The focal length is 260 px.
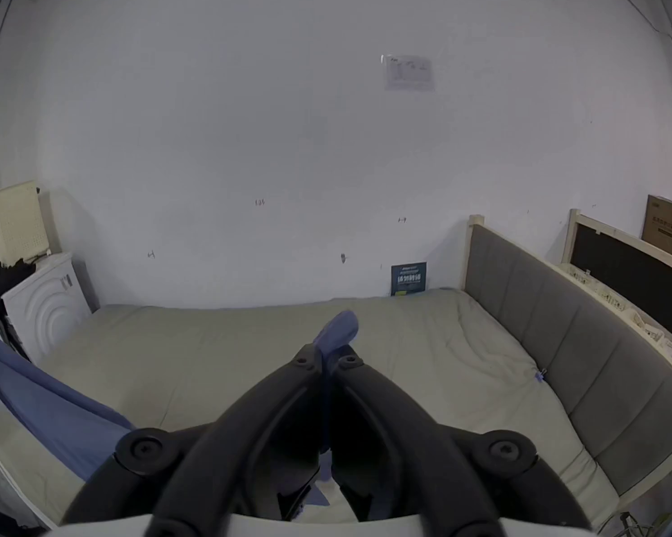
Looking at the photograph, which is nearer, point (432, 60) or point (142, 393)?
point (142, 393)

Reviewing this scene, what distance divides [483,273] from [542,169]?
2.381 ft

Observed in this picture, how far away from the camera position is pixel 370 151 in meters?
0.953

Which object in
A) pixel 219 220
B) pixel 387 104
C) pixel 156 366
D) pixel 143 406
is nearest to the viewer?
pixel 143 406

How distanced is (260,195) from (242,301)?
0.526 meters

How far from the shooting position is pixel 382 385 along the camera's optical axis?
0.265 feet

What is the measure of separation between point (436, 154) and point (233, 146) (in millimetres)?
859

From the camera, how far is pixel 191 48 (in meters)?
0.701

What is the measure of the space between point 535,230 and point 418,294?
2.576ft

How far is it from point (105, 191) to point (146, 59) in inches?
27.88

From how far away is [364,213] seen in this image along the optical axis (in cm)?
105.7

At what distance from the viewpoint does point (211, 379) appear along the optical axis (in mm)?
726

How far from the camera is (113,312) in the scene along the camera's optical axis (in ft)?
3.408

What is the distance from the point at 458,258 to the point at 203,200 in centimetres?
122.0

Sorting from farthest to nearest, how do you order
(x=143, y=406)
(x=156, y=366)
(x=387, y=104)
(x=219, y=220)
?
(x=219, y=220), (x=387, y=104), (x=156, y=366), (x=143, y=406)

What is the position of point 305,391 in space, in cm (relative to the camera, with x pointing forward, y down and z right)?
(8.0, 4.2, -1.0)

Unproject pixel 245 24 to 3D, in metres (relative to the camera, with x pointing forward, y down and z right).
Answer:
(0.682, -1.007, -0.376)

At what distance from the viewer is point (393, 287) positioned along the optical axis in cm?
120.9

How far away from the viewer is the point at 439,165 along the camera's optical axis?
985 millimetres

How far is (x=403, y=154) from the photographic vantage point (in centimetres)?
96.0

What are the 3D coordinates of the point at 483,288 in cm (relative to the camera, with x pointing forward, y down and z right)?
(94.7, 9.6, 60.4)

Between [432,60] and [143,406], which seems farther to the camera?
[432,60]

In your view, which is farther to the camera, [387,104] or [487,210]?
[487,210]
